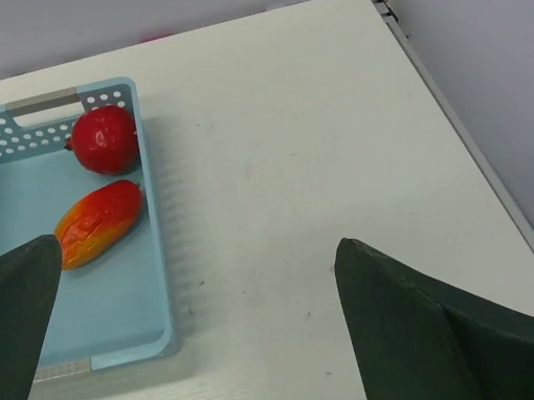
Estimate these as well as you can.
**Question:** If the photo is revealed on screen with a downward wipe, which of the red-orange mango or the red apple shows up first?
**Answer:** the red apple

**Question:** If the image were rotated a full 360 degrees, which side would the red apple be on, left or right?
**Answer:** left

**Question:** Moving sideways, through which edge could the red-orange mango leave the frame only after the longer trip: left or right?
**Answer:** right

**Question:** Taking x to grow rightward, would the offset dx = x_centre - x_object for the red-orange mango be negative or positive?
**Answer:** positive

